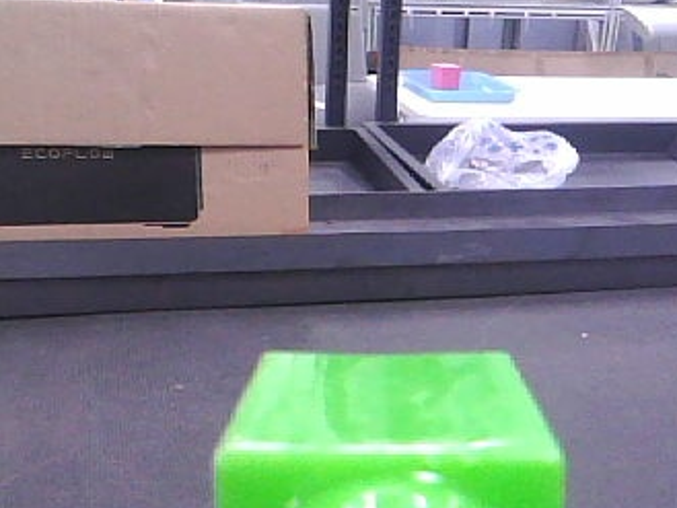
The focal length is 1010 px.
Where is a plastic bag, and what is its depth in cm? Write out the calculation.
Position in the image: (482, 155)
Endpoints: (429, 154), (577, 154)
Size in the image = 577 − 429 = 148 px
Real size ≈ 25.6 cm
Depth = focal length × real size / size in the image = 1010 × 25.6 / 148 = 174.7 cm
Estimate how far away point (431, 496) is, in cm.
9.0
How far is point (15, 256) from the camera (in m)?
0.912
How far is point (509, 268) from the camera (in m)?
1.047
